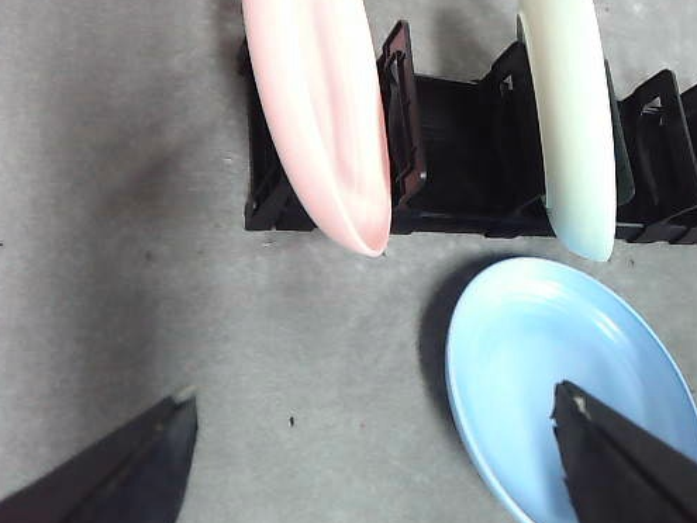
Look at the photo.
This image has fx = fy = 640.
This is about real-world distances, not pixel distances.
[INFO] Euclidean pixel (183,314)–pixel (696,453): 33 centimeters.
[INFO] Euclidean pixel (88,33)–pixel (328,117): 16 centimeters.
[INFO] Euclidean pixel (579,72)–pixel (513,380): 20 centimeters.
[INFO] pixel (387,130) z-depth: 43 centimeters.
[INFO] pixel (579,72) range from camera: 31 centimeters.
